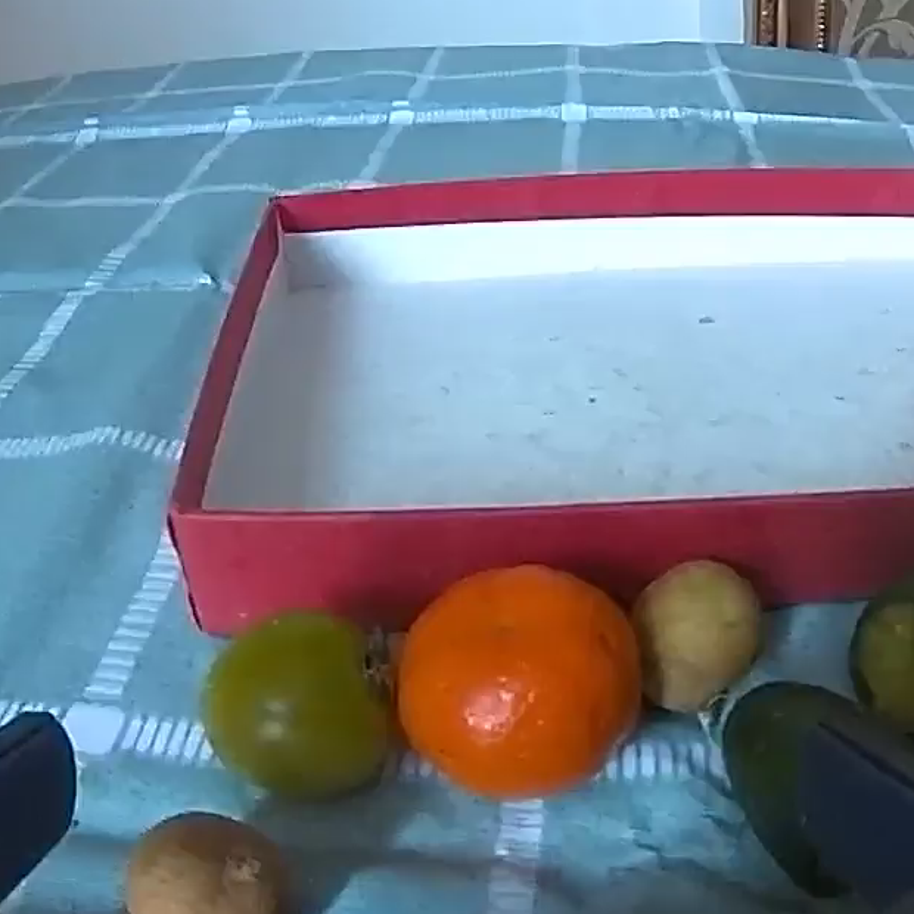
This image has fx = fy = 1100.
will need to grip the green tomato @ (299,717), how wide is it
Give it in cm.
That'd be about 3.3 cm.
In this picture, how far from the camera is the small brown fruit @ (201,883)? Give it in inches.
6.2 in or so.
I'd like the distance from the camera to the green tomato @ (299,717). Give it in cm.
It's about 18.5 cm away.
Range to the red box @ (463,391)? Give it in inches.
12.4 in.
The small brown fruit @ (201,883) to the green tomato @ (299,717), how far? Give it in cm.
Around 3.7 cm, point to point.
